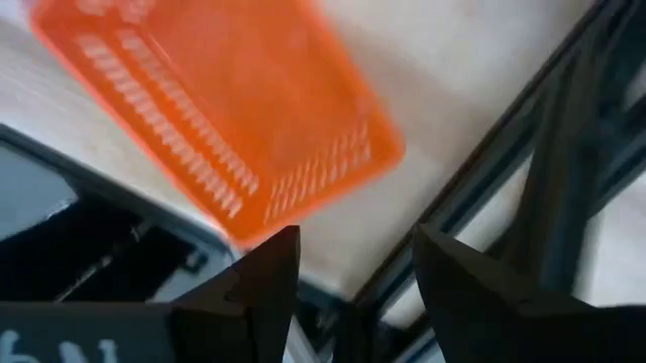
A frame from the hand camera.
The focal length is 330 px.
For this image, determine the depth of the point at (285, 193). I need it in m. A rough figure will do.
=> 0.22 metres
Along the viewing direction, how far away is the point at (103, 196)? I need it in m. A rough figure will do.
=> 0.27 metres
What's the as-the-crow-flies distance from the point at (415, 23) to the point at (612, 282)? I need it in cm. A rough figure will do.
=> 24 centimetres
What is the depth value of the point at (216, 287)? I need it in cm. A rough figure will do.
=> 7 centimetres
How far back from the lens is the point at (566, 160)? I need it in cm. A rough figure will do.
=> 17 centimetres
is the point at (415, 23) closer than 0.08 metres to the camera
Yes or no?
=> no
